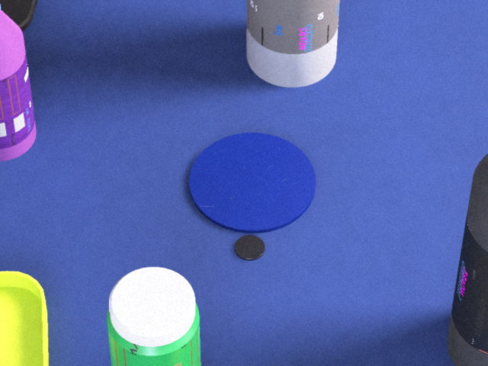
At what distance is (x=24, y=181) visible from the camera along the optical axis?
1.397m

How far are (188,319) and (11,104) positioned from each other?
1.014 feet

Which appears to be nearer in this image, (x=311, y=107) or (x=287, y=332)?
(x=287, y=332)

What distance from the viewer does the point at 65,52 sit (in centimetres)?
148.7

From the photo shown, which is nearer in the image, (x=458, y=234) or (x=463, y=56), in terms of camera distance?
(x=458, y=234)

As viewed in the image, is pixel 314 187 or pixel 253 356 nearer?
pixel 253 356

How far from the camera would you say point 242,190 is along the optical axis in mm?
1386

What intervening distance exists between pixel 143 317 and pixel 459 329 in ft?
0.817

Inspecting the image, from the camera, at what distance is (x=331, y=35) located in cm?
143.7

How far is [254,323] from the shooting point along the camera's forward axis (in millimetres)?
1309

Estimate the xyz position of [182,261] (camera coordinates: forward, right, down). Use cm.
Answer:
(134.6, -4.7, 6.1)

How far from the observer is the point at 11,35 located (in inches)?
52.39

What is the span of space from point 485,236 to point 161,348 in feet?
0.740

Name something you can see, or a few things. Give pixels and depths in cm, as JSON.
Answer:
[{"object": "jar", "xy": [153, 320], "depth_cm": 113.4}]

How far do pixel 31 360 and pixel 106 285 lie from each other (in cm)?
8.7

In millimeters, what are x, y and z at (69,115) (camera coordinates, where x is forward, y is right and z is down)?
(1441, -144, -56)

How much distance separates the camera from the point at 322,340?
1.299 m

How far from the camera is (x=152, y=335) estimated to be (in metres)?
1.128
